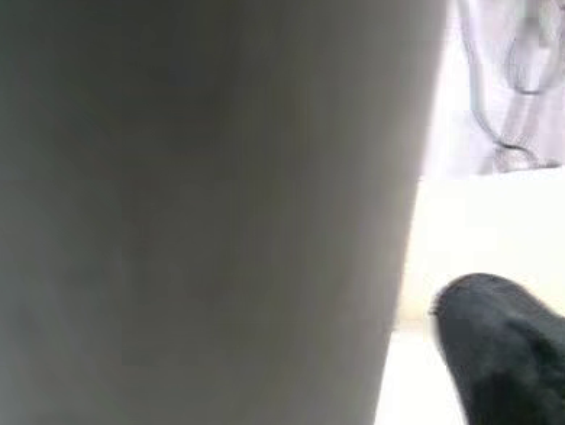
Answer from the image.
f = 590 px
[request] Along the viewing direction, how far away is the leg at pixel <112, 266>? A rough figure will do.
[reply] 4 cm or so.
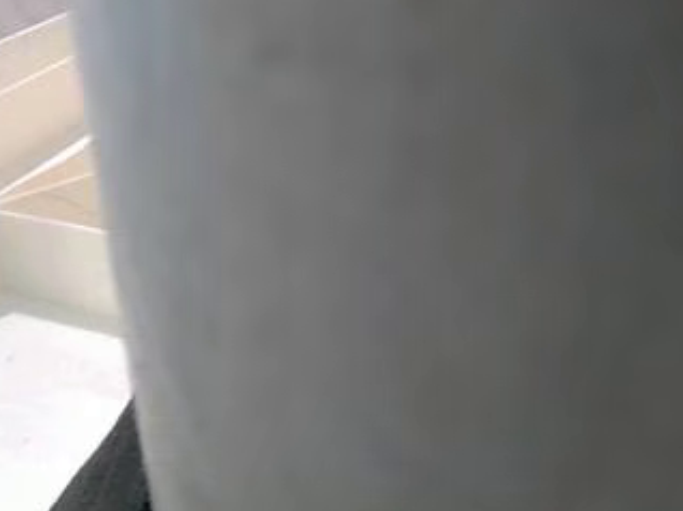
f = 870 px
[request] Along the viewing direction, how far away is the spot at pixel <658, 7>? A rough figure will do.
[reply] 4 cm or so.
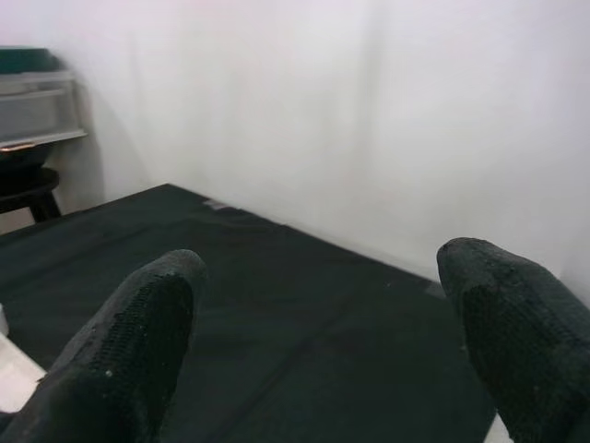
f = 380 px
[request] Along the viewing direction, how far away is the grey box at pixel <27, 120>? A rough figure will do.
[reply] 84 cm or so.
